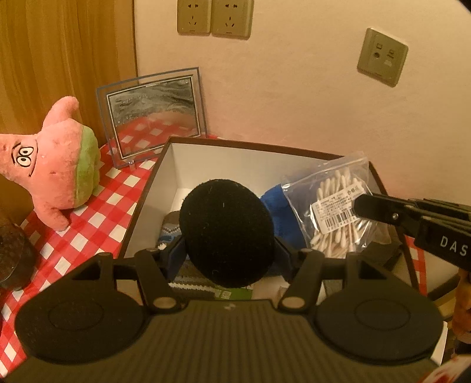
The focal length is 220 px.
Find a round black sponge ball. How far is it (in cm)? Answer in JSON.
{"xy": [226, 226], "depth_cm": 13.7}
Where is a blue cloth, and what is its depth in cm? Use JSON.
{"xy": [285, 222], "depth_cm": 30.4}
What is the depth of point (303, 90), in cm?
38.0
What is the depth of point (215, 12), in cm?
33.1
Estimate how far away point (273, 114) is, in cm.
44.3
